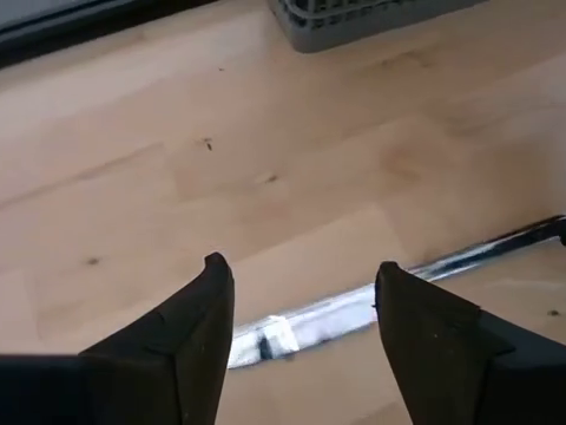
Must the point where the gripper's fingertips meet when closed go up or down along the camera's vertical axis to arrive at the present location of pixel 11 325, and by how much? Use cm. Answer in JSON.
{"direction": "down", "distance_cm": 3.8}

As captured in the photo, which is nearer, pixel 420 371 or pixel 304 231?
pixel 420 371

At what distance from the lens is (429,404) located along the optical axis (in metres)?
0.079

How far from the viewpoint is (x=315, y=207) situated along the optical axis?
220 mm

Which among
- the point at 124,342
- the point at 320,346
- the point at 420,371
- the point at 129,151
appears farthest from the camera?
the point at 129,151

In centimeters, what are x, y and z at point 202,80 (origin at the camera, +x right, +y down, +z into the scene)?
(-5.6, -9.0, 26.1)

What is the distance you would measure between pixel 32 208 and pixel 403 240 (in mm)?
215

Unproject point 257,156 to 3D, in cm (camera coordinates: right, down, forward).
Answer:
(-1.6, -3.4, 23.5)

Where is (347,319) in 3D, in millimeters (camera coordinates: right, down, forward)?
(32, 54, 193)

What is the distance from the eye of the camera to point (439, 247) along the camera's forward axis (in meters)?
0.211

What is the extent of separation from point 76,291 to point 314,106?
0.179m

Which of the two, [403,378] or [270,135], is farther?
[270,135]

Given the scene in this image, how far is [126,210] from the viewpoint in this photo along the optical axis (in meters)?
0.219

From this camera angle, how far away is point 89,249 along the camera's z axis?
20.8 centimetres

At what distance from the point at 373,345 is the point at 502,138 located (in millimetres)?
154

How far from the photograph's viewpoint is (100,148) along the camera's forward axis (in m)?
0.237

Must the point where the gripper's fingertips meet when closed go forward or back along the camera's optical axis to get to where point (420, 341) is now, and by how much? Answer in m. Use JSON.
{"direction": "back", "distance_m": 0.028}

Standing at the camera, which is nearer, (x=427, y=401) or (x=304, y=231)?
(x=427, y=401)

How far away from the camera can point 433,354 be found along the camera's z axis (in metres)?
0.077

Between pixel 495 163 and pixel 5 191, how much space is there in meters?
0.297

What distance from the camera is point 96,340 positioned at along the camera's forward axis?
0.187 meters

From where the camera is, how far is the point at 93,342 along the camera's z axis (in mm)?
187

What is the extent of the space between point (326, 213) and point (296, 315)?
60 millimetres

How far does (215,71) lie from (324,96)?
0.078 metres

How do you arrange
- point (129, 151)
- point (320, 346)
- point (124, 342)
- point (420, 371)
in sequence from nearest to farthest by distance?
point (124, 342)
point (420, 371)
point (320, 346)
point (129, 151)

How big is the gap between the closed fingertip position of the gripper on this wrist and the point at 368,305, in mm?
99

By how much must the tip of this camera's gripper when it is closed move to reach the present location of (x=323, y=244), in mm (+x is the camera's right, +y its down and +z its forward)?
(16, -2, 101)
